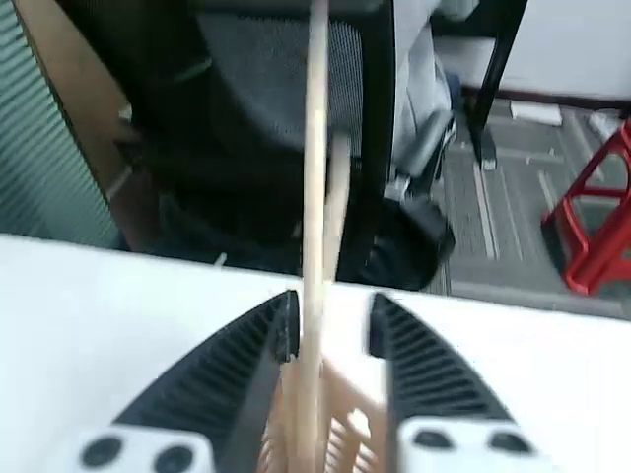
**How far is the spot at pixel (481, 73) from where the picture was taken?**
1.93 m

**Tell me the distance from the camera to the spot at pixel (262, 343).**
0.11 m

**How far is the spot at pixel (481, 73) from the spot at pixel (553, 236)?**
0.84 m

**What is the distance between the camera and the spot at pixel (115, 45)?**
0.56 m

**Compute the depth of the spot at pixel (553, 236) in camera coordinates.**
1.47 m

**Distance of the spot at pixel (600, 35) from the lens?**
1.81 m

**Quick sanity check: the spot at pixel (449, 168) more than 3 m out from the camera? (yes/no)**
No

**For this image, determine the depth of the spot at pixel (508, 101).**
2.04 m

